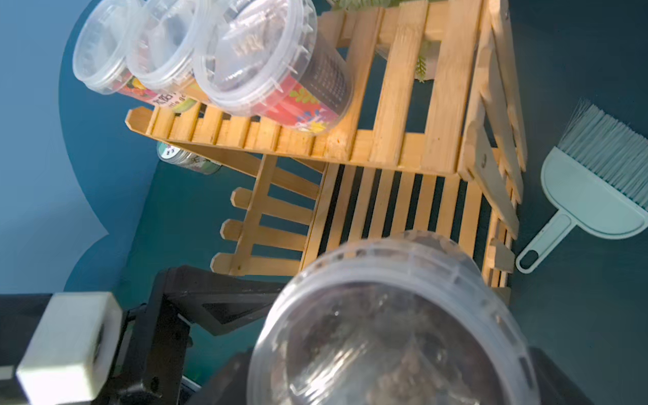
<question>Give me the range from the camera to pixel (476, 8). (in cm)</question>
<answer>17.6cm or so.</answer>
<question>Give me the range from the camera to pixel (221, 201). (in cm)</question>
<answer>68.4cm or so.</answer>
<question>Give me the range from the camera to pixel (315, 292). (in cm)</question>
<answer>8.3cm or so.</answer>
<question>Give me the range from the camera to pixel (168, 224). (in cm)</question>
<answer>75.7cm or so.</answer>
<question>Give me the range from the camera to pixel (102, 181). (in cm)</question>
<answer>77.4cm or so.</answer>
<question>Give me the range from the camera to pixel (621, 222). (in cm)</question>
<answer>32.5cm or so.</answer>
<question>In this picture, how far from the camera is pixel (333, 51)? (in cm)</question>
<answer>It's about 19.5cm away.</answer>
